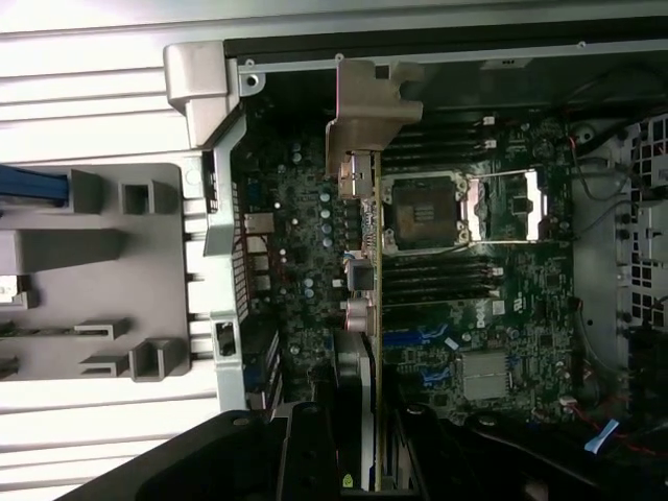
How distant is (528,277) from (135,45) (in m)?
0.43

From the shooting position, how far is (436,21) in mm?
385

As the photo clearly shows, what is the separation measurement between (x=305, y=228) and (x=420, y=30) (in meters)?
0.20

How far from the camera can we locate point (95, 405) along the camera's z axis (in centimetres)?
40.9

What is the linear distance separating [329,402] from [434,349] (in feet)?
0.97

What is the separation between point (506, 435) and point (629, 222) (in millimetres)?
400

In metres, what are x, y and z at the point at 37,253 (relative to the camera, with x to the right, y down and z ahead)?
(-0.197, -0.002, 0.270)

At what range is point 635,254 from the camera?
39.7cm

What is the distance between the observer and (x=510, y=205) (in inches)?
15.21

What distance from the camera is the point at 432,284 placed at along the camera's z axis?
38.6 centimetres

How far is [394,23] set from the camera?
38.4 centimetres

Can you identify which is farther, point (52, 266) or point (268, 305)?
point (268, 305)

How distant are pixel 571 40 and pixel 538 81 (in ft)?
0.25

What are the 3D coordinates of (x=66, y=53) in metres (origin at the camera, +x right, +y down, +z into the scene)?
(-0.252, -0.191, 0.384)

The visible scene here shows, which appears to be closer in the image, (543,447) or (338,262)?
(543,447)

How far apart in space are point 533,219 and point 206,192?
0.852 feet

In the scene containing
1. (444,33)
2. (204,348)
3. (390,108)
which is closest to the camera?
(390,108)

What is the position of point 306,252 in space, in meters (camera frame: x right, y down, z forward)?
(-0.025, -0.003, 0.384)

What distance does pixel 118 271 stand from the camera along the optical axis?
396mm

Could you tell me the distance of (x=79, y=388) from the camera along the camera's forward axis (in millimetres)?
408

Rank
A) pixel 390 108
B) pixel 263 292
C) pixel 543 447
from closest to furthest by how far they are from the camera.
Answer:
pixel 543 447
pixel 390 108
pixel 263 292

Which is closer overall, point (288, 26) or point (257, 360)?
point (257, 360)

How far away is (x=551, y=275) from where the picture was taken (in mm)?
392
